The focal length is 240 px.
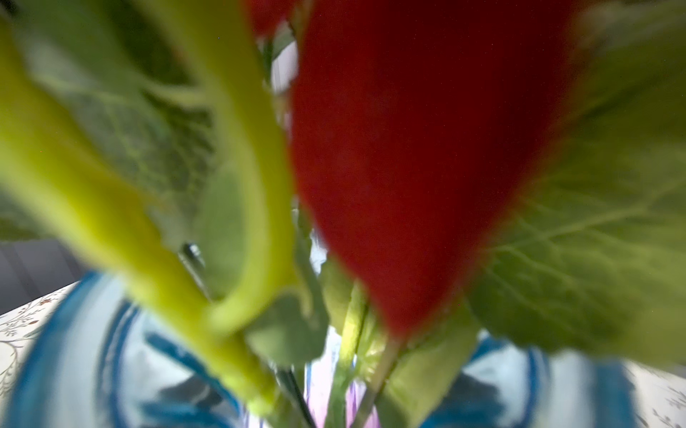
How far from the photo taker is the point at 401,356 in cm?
6.7

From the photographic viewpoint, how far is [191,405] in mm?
161

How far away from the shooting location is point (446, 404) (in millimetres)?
60

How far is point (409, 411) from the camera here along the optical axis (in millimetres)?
69

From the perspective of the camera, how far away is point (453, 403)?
6.0 centimetres

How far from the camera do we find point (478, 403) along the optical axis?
0.472ft
